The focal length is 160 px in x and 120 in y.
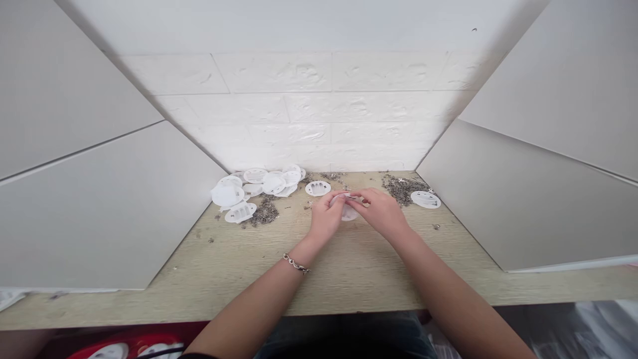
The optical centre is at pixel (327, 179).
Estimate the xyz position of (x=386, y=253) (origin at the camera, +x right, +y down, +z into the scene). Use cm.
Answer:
(11.1, 18.7, 29.7)

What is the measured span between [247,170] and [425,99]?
512mm

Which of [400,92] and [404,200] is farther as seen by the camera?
[404,200]

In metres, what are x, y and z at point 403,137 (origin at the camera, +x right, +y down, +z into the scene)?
(0.197, -0.144, 0.408)

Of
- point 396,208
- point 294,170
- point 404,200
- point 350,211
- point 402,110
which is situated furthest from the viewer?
point 294,170

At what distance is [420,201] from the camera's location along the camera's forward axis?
1.277 feet

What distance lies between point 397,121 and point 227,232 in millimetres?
506

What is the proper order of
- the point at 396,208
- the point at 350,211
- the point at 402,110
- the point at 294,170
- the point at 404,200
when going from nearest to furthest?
the point at 396,208, the point at 350,211, the point at 402,110, the point at 404,200, the point at 294,170

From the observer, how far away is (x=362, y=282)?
0.258 meters

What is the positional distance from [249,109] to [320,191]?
0.968 ft

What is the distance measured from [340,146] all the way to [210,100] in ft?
0.998

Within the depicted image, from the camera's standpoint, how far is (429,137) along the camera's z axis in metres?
0.412

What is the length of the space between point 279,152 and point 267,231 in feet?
0.874

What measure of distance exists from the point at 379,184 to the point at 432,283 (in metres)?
0.294

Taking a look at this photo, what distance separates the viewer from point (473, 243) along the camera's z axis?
0.316m

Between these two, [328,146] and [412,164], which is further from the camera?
[412,164]

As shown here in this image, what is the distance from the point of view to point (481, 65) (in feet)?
0.922

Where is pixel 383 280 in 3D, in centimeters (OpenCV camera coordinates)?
(9.2, 22.5, 26.0)

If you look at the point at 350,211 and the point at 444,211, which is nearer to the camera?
the point at 350,211

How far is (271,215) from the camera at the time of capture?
1.207 feet

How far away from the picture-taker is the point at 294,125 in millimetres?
365

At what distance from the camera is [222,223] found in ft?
1.176

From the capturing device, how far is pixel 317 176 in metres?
0.491
